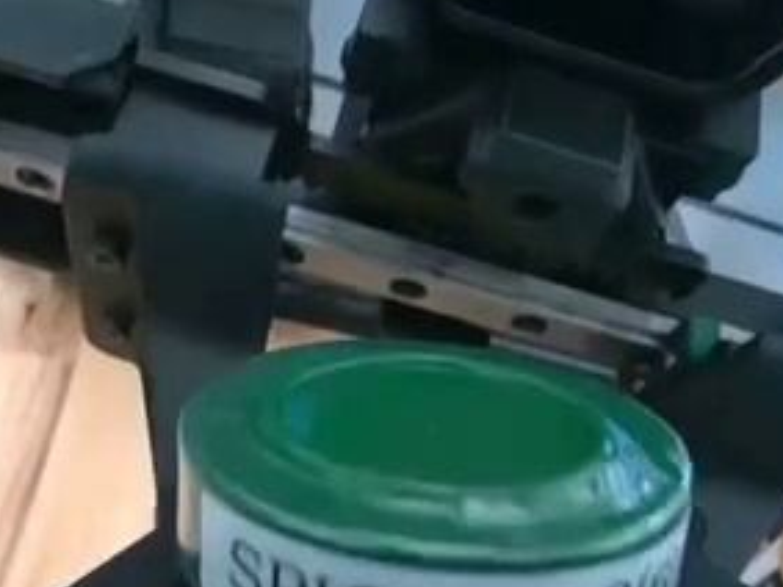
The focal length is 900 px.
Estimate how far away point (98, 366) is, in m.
0.431
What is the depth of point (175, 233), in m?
0.115
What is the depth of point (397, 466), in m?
0.070
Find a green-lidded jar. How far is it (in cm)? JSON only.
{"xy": [435, 508], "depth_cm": 6.3}
